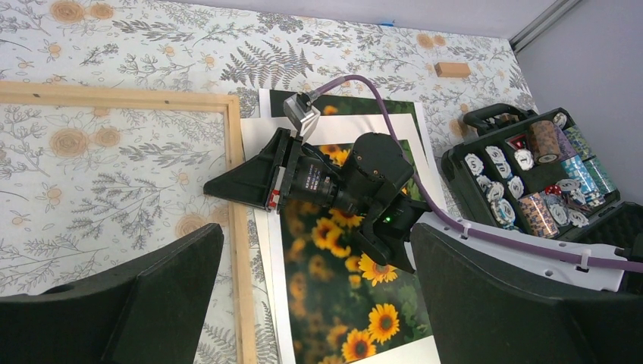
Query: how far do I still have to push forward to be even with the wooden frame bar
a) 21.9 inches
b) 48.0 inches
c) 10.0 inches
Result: c
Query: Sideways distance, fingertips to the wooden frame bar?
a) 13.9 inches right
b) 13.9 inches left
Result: b
